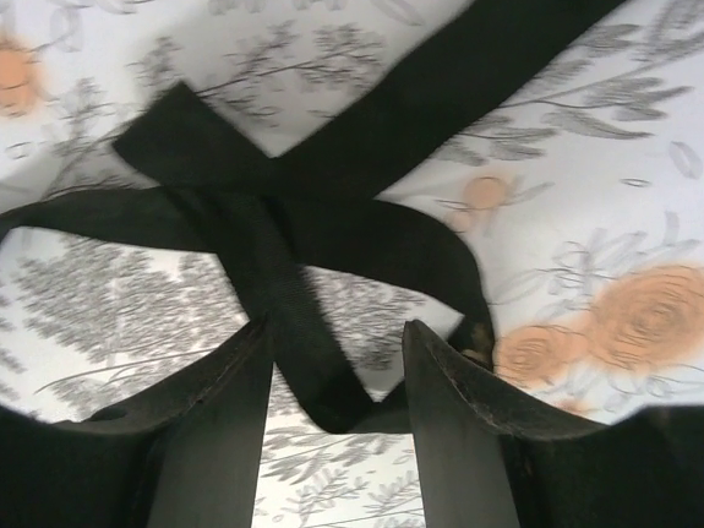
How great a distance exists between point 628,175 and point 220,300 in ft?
0.44

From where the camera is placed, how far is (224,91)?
13.1 centimetres

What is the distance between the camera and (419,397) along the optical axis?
0.12 meters

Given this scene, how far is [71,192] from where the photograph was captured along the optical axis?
0.15m

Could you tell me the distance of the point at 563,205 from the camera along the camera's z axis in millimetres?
146

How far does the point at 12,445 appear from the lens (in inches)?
1.48

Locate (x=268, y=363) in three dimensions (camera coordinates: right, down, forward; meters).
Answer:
(-0.024, 0.028, 0.138)

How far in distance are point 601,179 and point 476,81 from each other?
48 millimetres

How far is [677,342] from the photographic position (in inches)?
6.74

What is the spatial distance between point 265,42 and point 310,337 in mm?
96

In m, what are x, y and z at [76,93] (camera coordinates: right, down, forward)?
(-0.077, -0.048, 0.132)

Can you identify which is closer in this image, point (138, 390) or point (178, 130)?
point (178, 130)

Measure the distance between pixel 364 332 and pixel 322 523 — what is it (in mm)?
123

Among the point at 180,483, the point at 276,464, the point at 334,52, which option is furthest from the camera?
the point at 276,464

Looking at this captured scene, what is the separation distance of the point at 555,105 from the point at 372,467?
0.531 ft

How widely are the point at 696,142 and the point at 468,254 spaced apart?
0.227ft

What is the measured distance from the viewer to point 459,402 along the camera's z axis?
8.2 centimetres

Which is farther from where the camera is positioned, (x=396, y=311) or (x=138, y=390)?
(x=138, y=390)

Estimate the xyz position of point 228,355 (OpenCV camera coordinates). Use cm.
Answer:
(-2.8, 2.1, 10.8)

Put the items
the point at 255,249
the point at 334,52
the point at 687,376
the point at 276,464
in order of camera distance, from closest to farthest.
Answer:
the point at 334,52 < the point at 255,249 < the point at 687,376 < the point at 276,464

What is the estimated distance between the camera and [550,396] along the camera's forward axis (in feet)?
0.61

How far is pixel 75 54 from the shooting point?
0.417ft

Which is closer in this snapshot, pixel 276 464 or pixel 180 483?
pixel 180 483
